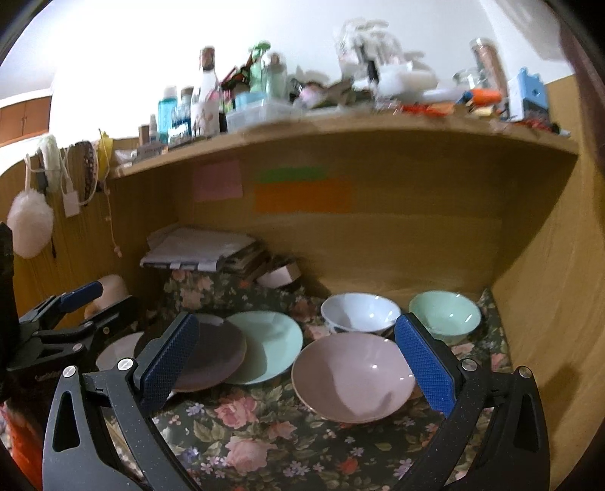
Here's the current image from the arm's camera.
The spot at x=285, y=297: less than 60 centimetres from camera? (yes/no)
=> yes
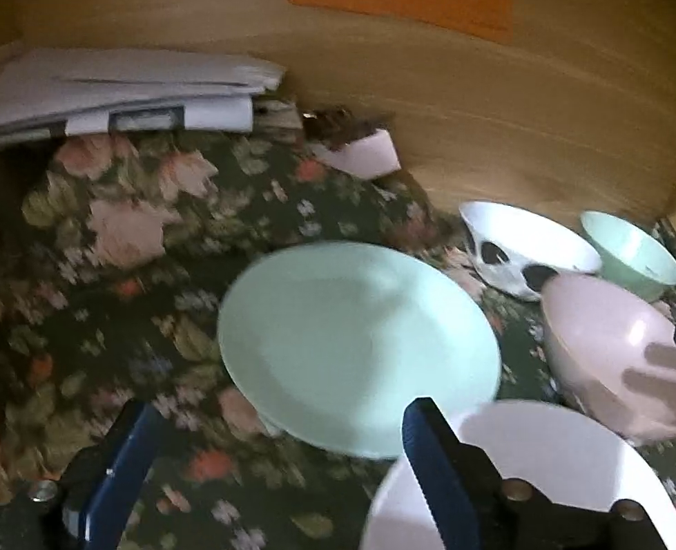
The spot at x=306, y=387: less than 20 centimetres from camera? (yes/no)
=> no
